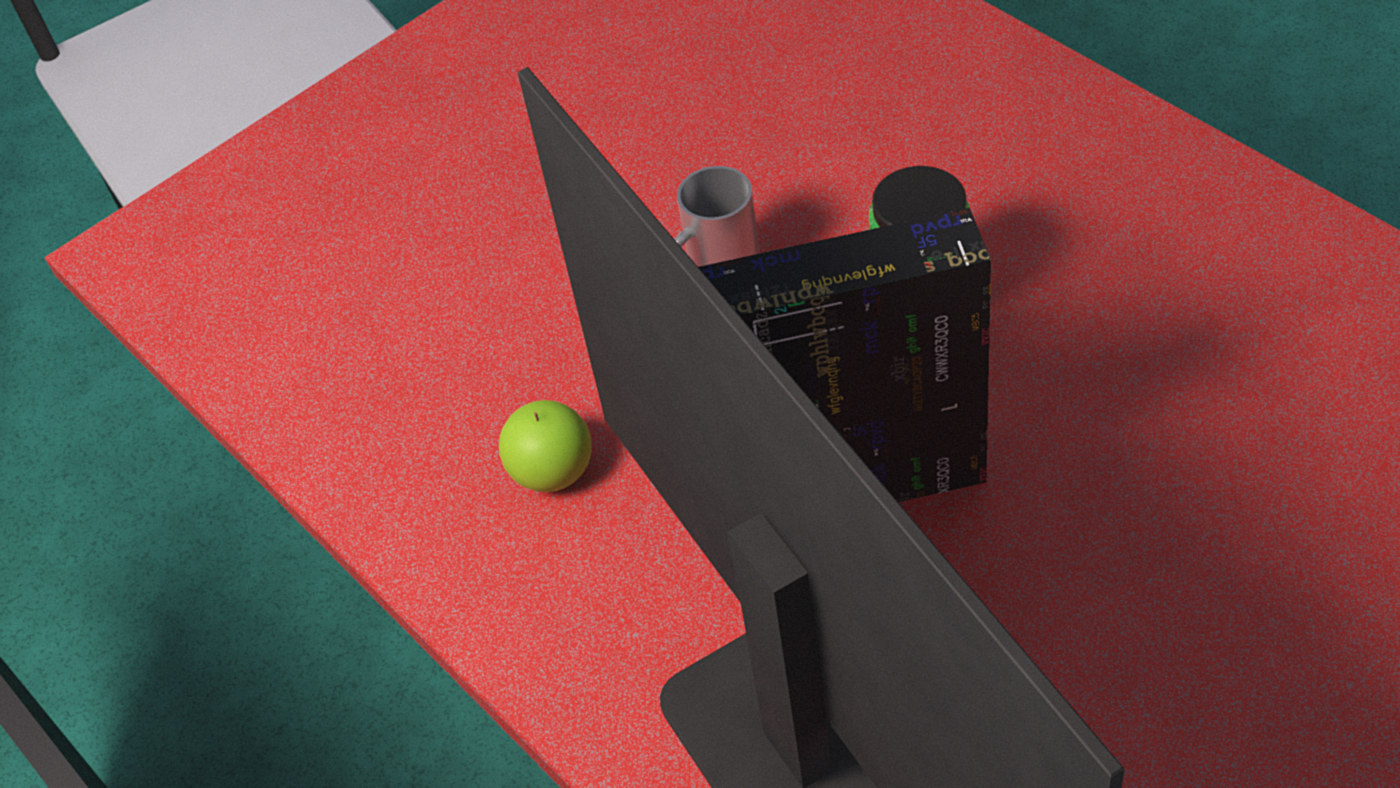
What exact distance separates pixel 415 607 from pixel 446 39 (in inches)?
27.79

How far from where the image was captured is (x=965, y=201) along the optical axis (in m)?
1.507

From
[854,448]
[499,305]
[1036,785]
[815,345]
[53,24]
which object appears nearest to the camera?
[1036,785]

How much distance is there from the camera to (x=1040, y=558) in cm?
143.4

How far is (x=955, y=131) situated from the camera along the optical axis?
1.742m

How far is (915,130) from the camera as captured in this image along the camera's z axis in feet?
5.740

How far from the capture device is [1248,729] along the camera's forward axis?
132.4 cm

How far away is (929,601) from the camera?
93.6cm

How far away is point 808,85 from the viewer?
1806mm

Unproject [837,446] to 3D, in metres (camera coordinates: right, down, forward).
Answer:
(0.073, 0.028, 0.955)

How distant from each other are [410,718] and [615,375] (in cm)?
112.8

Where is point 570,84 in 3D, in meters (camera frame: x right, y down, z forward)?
(-0.132, -0.316, 1.847)

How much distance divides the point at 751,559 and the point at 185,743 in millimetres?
1454

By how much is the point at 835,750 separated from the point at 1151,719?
23.5cm

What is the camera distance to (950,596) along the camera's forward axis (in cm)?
90.2

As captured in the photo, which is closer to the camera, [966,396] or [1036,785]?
[1036,785]

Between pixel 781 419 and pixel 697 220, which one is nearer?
pixel 781 419
